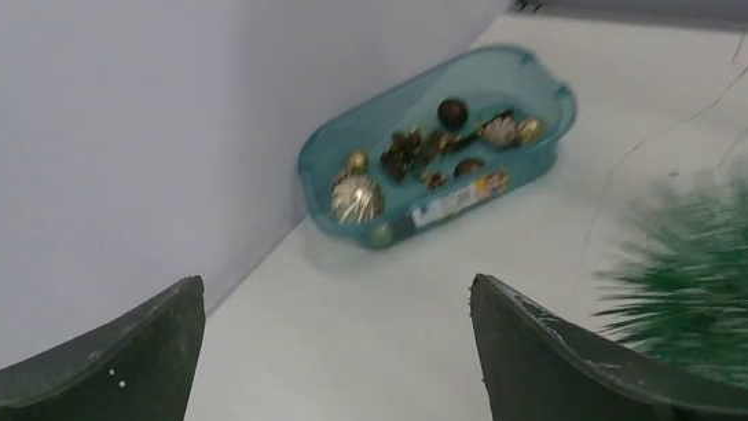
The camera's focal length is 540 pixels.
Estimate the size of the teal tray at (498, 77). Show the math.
Real size ≈ 37.2 cm
Edges: (308, 206), (567, 84)
Size in the image = sqrt((567 - 308)^2 + (206 - 84)^2) = 286 px
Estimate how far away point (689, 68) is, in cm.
72.5
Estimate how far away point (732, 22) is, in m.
0.779
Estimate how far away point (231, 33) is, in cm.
69.0
